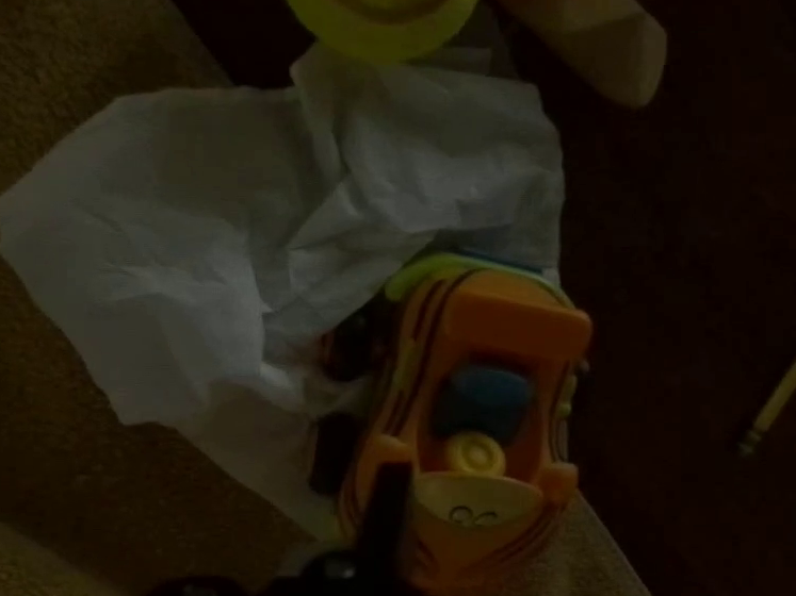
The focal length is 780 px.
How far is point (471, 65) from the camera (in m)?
0.265
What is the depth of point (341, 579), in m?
0.112
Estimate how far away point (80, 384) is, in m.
0.262
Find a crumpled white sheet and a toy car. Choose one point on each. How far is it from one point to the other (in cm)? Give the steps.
Crumpled white sheet: at (222, 241), depth ≈ 24.4 cm
Toy car: at (483, 401), depth ≈ 24.8 cm
Difference in the image plane ≈ 9.6 cm
Depth difference = 24.8 − 24.4 = 0.4 cm
Straight-line distance = √(difference in the image plane² + depth difference²) = √(9.6² + 0.4²) = 9.6 cm
